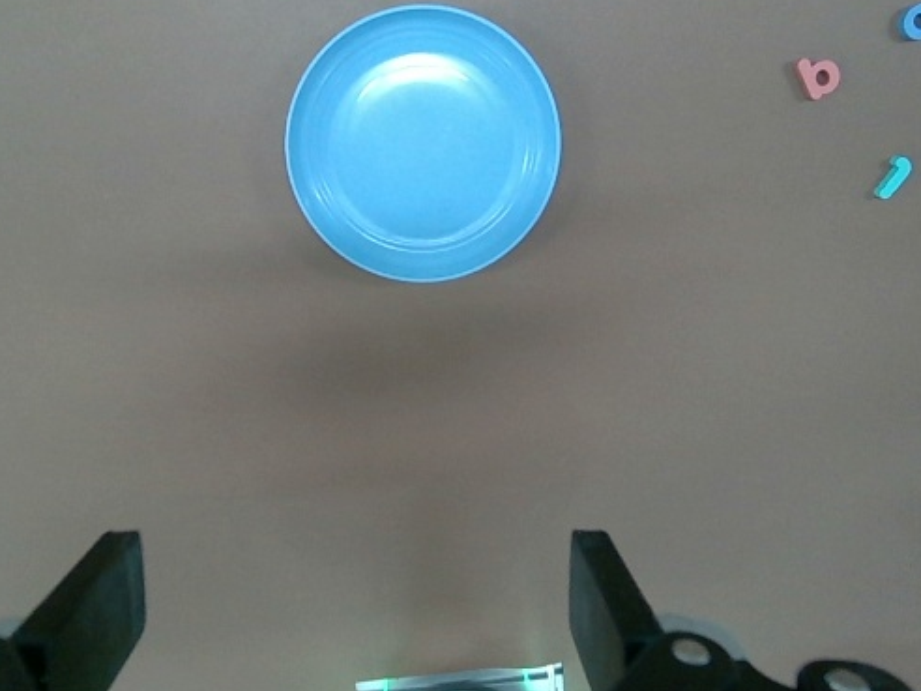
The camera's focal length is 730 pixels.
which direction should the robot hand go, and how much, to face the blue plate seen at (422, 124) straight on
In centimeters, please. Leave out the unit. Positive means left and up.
[-2.2, +13.8]
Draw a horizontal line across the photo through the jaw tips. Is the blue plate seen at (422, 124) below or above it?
above
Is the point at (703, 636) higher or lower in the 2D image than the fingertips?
lower
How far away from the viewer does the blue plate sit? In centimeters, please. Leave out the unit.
53.4
